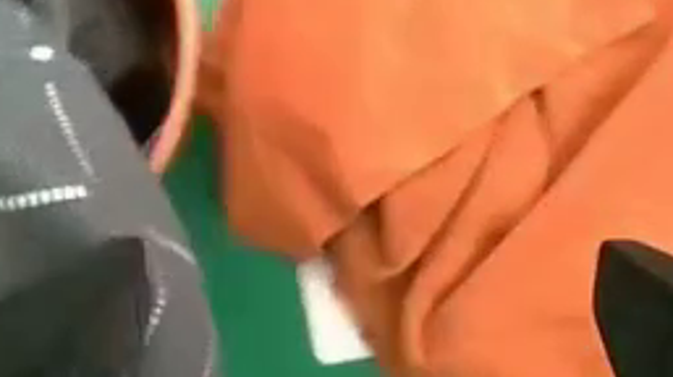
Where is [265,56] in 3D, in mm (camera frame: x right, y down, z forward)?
(-21, -39, 245)

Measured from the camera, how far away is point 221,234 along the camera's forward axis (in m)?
0.28

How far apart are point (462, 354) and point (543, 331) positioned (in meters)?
0.03

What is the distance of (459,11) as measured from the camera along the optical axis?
0.24 meters

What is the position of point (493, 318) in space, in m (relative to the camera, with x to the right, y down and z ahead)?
(0.047, 0.039, 0.261)

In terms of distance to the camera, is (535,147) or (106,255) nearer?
(106,255)

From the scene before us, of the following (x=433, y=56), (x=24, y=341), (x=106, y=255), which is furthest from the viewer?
(x=433, y=56)

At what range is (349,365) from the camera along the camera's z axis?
287mm

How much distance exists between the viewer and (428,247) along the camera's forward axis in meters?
0.26

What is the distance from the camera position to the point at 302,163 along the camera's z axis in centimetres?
24.7

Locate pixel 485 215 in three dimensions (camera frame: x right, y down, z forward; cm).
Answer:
(4.4, 0.8, 25.3)

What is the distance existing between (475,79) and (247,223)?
0.273 ft

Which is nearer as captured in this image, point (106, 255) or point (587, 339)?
point (106, 255)

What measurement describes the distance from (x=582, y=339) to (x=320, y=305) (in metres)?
0.08

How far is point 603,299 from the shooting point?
0.12 metres

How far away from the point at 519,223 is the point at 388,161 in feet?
0.15

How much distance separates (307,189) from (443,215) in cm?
4.0

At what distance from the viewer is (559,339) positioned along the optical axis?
260 millimetres

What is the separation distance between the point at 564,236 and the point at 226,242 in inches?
4.27

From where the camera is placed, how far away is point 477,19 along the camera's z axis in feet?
0.80

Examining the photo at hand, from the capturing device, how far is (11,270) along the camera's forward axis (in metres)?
0.13

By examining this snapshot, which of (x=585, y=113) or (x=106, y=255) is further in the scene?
(x=585, y=113)

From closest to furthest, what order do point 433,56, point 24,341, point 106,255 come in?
point 24,341, point 106,255, point 433,56
